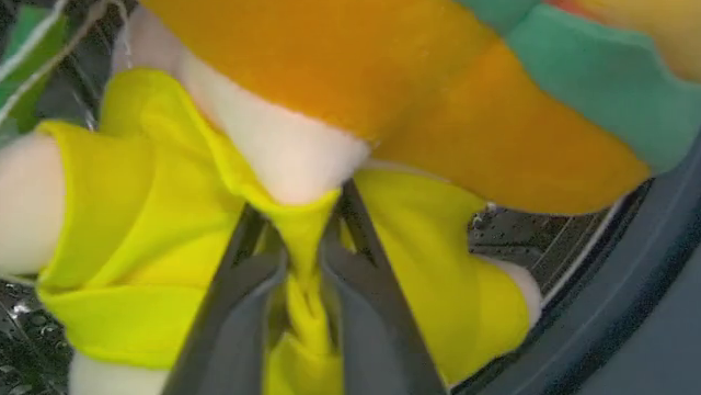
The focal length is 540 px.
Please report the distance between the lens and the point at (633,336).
Somewhere near 18.5 centimeters.
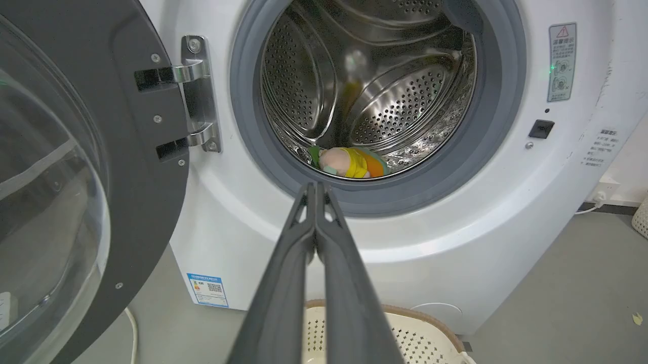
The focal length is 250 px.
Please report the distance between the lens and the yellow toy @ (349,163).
Somewhere near 51.2 centimeters.
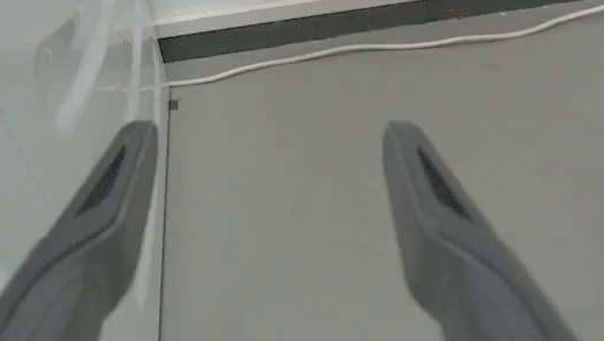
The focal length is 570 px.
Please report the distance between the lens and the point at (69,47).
Somewhere near 35.4 centimeters.
